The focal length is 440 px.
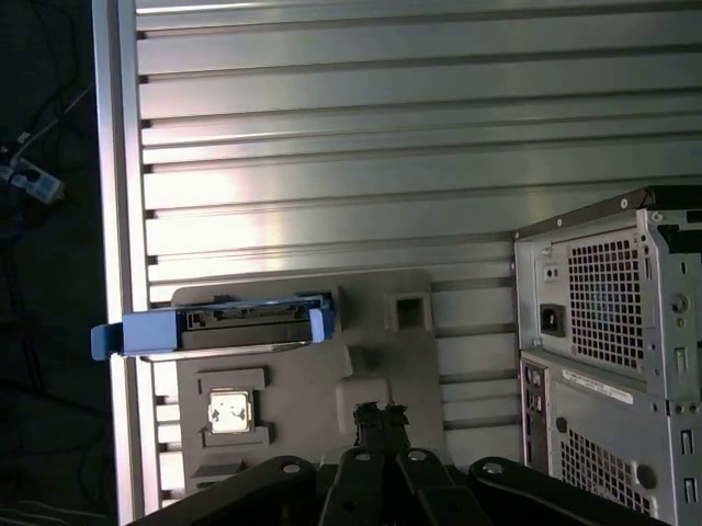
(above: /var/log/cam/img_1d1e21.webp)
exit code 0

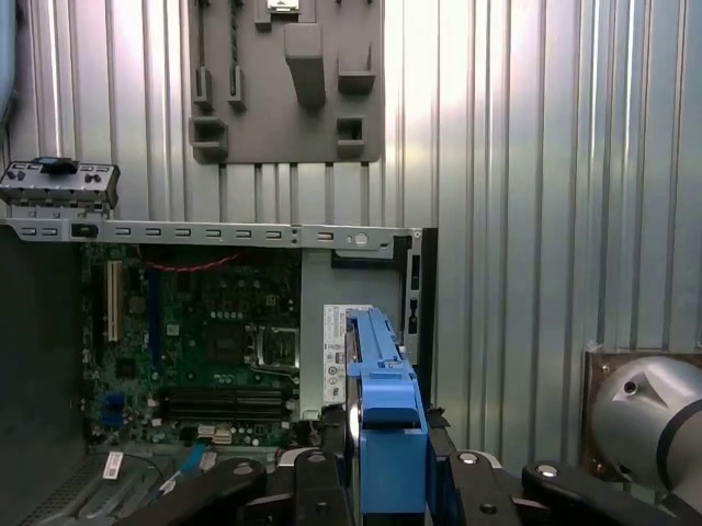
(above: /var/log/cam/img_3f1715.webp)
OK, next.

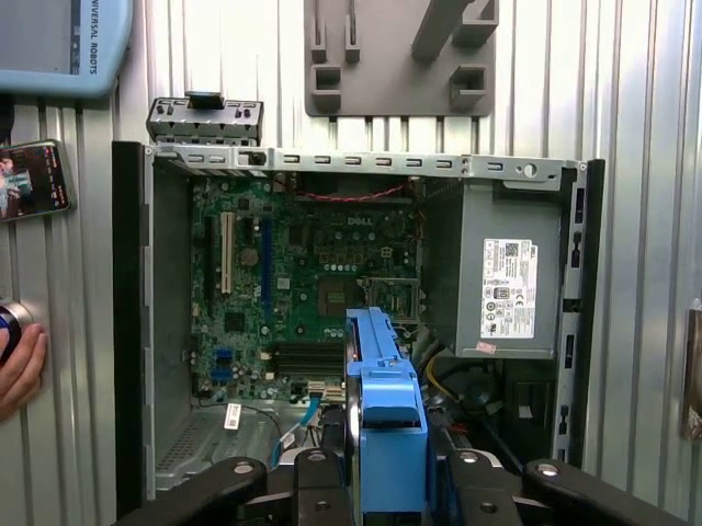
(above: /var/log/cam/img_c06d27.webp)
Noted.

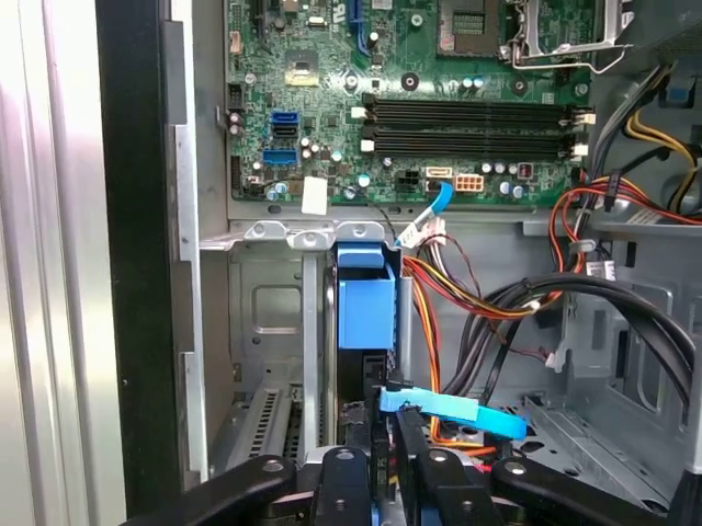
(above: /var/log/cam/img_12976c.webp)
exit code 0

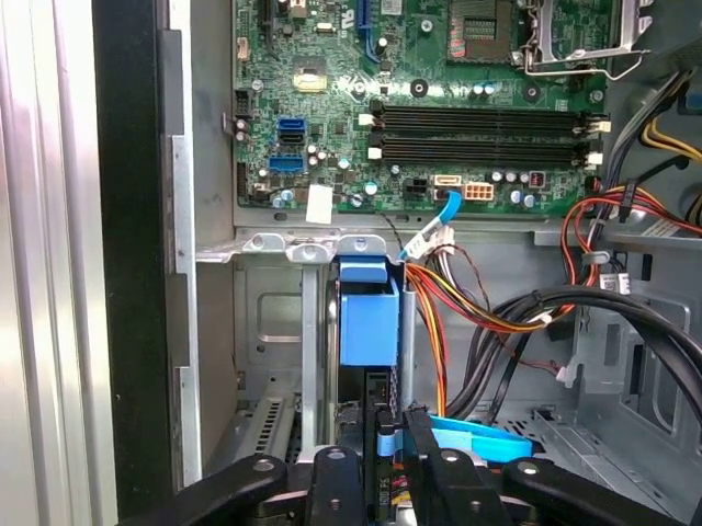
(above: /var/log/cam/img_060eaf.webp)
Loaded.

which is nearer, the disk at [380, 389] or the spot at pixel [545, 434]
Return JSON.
{"estimate": "disk at [380, 389]"}
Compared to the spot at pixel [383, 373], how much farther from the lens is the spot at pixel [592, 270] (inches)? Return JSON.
{"estimate_in": 4.5}
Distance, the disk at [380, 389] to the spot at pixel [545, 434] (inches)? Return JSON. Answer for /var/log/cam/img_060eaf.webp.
{"estimate_in": 7.6}
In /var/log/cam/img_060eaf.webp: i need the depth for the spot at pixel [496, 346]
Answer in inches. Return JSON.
{"estimate_in": 10.5}
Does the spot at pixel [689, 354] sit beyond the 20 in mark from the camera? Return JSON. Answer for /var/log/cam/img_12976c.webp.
{"estimate": false}
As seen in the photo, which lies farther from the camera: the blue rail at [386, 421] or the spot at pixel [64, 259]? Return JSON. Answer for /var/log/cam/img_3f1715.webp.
{"estimate": "spot at pixel [64, 259]"}
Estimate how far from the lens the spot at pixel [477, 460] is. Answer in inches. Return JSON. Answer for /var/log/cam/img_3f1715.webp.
{"estimate_in": 4.4}
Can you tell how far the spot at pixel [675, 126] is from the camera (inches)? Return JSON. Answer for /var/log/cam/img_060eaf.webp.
{"estimate_in": 11.8}
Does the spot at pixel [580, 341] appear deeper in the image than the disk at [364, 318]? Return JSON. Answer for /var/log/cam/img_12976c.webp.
{"estimate": true}
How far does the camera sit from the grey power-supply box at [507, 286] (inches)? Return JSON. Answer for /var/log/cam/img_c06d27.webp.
{"estimate_in": 13.2}
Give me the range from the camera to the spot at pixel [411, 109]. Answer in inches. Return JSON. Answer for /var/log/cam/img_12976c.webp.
{"estimate_in": 11.4}
